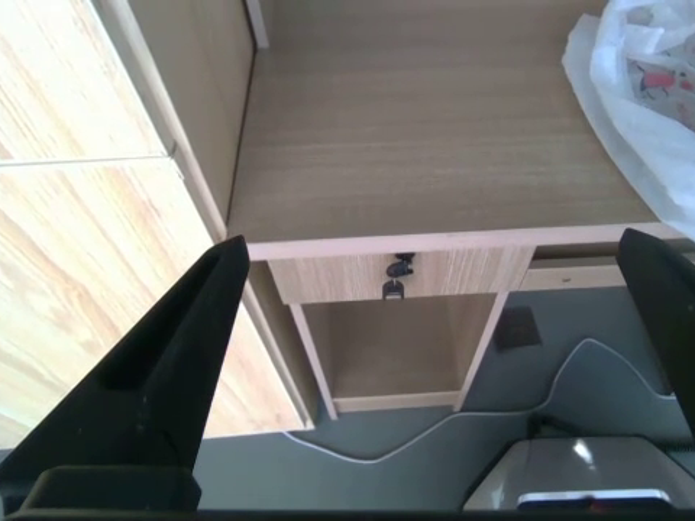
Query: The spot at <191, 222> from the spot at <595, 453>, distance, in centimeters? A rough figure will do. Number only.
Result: 91
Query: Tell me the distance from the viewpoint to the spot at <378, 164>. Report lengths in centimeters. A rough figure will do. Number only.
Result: 50
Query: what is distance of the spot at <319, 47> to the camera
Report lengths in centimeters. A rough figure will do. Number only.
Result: 63
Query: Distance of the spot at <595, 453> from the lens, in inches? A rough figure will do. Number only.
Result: 36
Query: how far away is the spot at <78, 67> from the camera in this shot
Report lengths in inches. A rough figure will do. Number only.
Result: 12
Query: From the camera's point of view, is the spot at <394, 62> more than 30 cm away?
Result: yes
